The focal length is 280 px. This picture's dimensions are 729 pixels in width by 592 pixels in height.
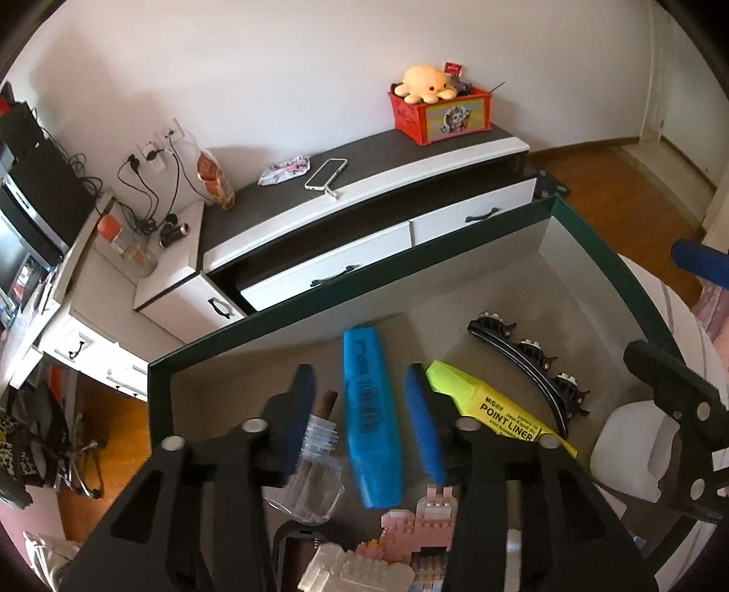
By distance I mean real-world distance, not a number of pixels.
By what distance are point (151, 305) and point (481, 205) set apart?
3.810 feet

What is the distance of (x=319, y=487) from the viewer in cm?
11.4

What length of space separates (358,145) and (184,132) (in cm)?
61.8

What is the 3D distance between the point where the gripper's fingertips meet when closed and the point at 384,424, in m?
0.030

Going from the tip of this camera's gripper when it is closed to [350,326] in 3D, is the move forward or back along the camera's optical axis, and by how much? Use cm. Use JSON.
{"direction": "forward", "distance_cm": 3.5}

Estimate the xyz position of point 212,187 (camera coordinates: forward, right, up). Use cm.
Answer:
(78.4, -47.5, 36.8)

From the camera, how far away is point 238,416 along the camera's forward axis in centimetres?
15.7

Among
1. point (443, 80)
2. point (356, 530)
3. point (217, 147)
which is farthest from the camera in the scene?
point (217, 147)

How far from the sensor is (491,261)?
0.162 m

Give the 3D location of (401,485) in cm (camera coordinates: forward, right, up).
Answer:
(11.1, 2.1, -8.9)

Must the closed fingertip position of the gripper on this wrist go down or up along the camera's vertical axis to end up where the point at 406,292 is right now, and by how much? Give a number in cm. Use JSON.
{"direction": "up", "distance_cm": 3.9}

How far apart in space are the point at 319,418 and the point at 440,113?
94.5cm

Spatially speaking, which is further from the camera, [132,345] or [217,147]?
[217,147]

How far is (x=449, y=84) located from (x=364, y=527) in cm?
106.3

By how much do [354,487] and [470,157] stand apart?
35.49 inches

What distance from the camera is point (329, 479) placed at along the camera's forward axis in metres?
0.120

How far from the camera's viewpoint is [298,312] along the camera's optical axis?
0.141m

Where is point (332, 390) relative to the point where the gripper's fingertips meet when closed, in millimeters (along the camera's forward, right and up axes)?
(28, -14, -18)

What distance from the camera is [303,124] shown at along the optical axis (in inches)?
32.50

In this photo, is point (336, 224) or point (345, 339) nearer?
point (345, 339)

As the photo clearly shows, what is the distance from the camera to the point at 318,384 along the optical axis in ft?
0.532

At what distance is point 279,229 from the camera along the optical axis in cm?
73.6

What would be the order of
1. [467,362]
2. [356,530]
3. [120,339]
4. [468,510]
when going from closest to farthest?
1. [468,510]
2. [356,530]
3. [467,362]
4. [120,339]

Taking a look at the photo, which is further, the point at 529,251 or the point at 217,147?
the point at 217,147

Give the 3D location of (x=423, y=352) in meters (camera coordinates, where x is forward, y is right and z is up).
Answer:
(0.160, 0.039, -0.031)

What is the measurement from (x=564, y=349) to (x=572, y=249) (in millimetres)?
63

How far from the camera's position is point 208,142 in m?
0.746
